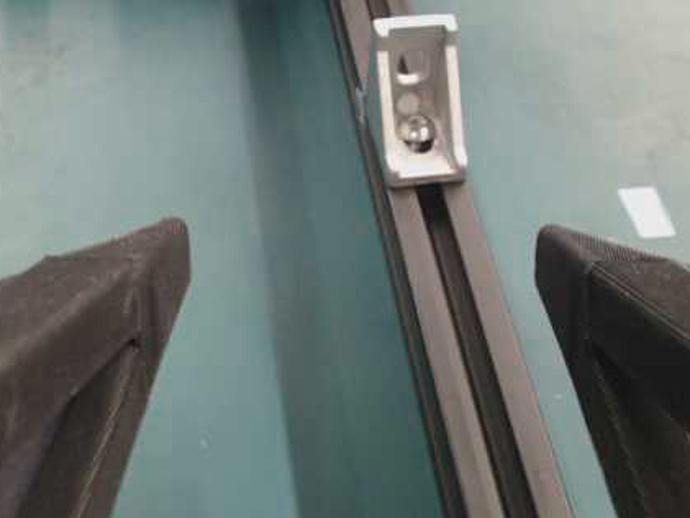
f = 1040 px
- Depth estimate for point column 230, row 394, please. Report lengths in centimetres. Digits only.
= 24.3
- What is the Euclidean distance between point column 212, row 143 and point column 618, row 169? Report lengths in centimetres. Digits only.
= 11.6
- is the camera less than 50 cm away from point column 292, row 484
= yes
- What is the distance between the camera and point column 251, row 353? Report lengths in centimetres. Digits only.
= 25.1
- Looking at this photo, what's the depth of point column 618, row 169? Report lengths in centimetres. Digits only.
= 29.7
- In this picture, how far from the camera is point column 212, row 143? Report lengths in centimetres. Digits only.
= 29.3
